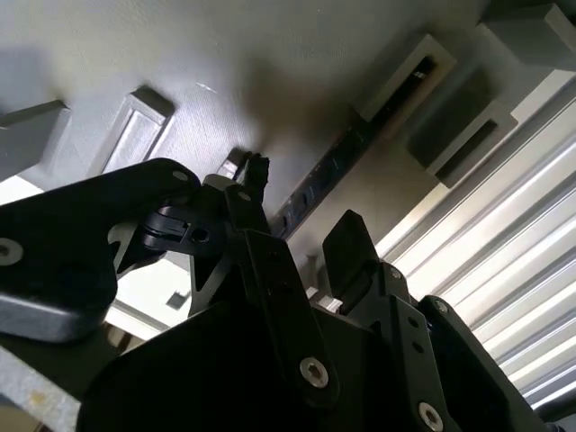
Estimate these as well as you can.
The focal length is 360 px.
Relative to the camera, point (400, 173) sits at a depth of 7 inches.
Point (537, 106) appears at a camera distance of 6 inches.
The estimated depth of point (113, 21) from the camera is 5 inches.
